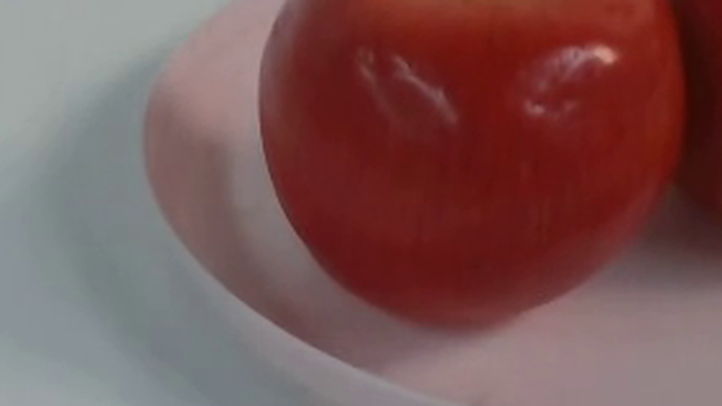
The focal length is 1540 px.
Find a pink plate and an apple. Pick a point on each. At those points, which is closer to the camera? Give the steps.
Pink plate: pixel (718, 353), depth ≈ 30.6 cm
Apple: pixel (473, 85), depth ≈ 26.3 cm
Comparison: 26.3 < 30.6
Closer to the camera: apple
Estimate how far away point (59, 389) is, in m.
0.307
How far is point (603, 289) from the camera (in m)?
0.321
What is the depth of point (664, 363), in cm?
30.5
